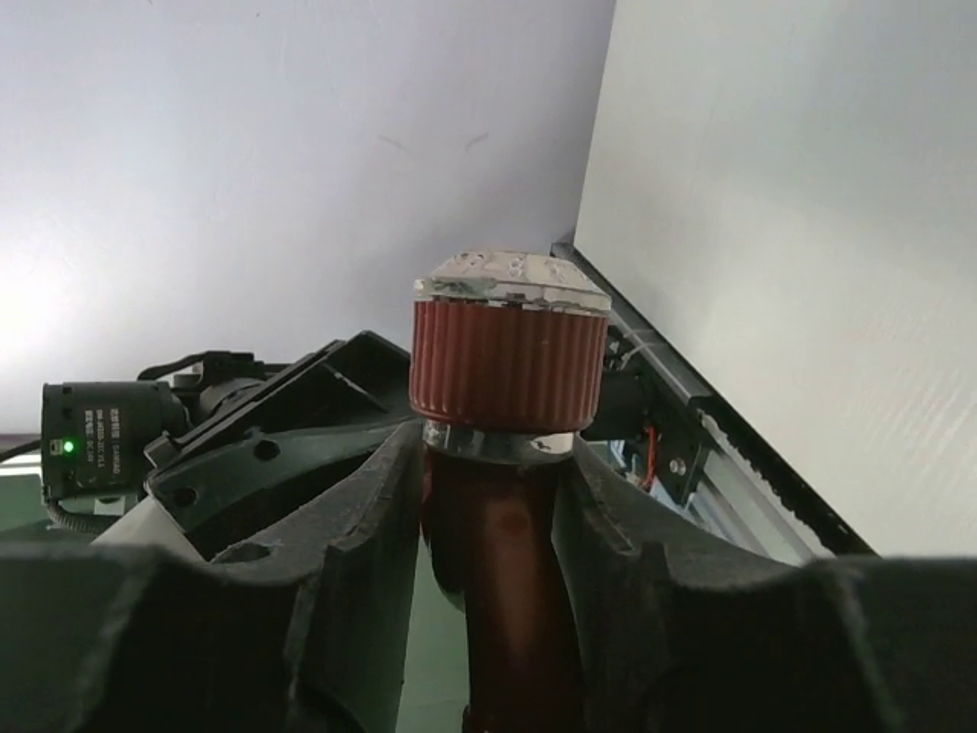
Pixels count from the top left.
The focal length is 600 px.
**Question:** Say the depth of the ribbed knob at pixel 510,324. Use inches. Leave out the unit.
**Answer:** 5

